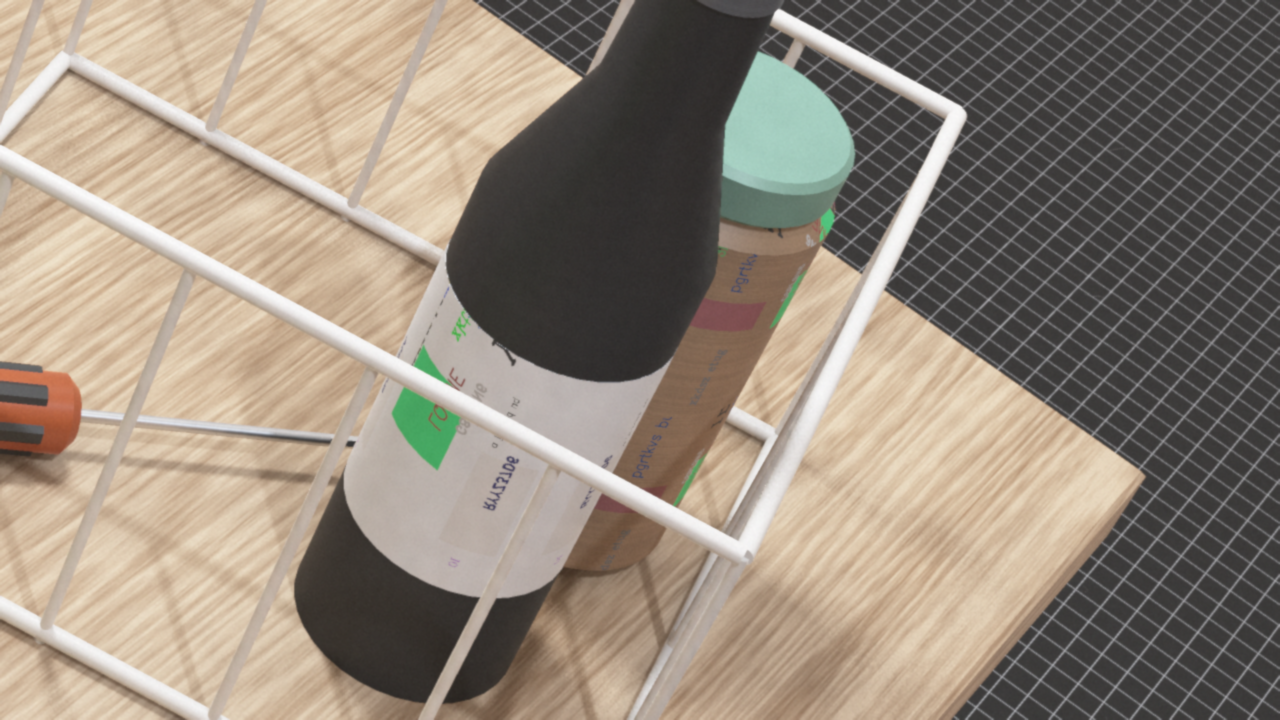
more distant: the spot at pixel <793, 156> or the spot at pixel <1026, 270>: spot at pixel <1026, 270>
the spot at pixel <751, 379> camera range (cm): 109.2
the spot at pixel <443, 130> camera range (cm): 112.3
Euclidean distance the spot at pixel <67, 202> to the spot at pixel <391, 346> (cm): 21.8
